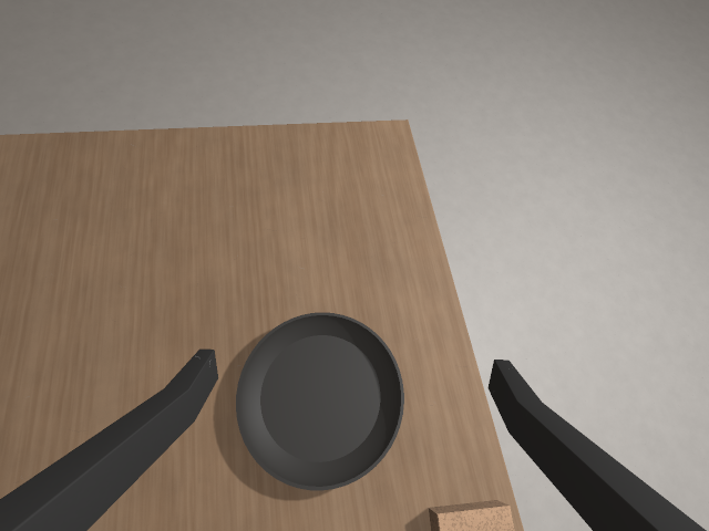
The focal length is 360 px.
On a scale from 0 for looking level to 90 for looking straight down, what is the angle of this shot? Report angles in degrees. approx. 66 degrees
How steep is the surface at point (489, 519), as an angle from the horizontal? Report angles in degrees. approx. 0 degrees
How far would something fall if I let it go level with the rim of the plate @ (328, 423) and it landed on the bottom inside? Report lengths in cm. approx. 1.9 cm
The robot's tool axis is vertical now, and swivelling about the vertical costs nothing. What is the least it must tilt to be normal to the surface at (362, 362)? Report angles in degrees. approx. 1 degree
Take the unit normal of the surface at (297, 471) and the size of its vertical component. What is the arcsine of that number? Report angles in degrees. approx. 45 degrees
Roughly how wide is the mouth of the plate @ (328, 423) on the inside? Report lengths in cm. approx. 16.0 cm
